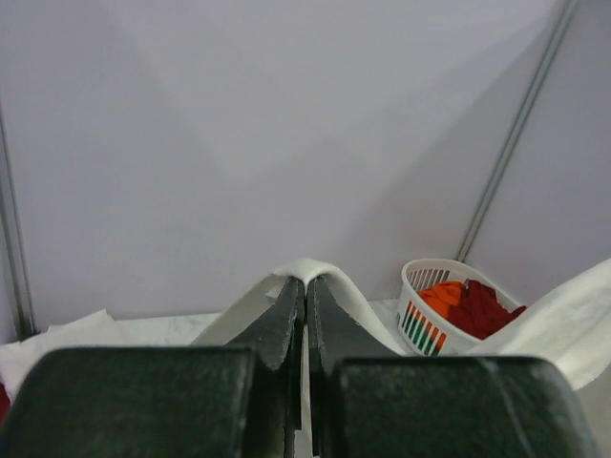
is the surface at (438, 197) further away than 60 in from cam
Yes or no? no
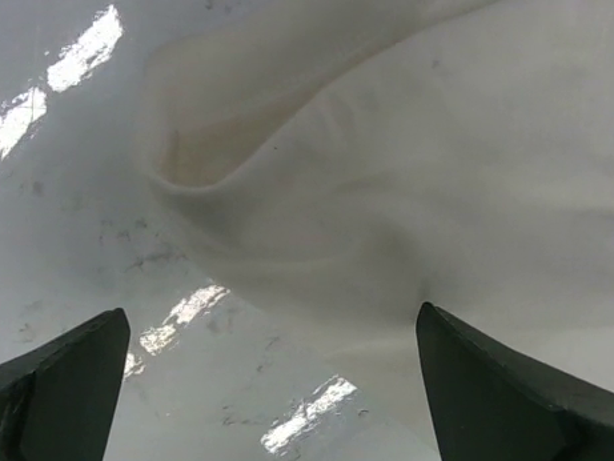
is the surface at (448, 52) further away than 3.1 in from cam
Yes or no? yes
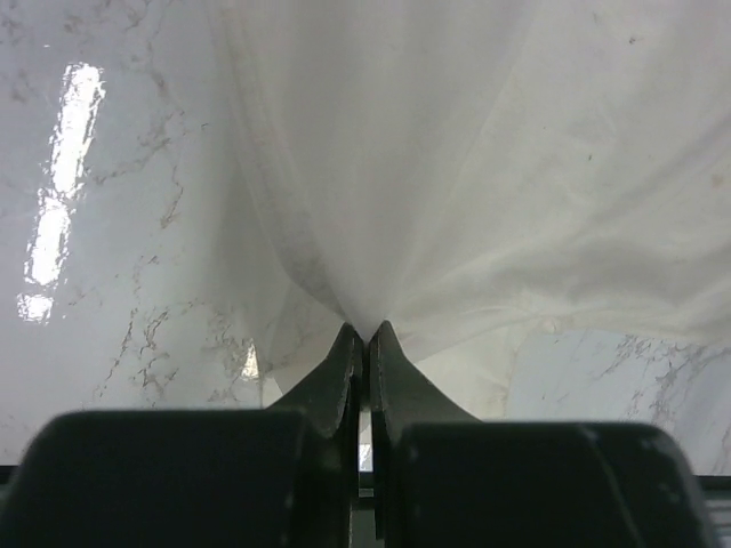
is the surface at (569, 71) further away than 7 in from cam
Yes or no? yes
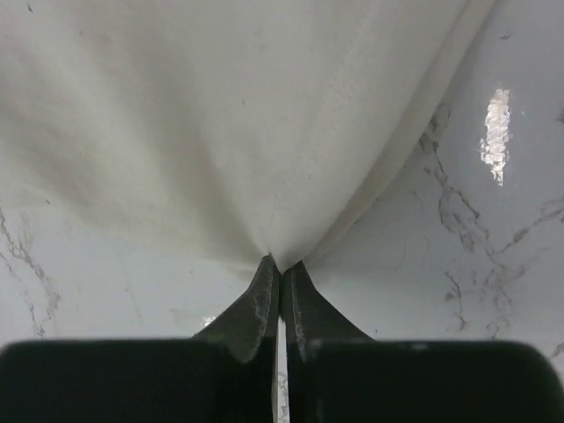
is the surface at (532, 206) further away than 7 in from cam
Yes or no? no
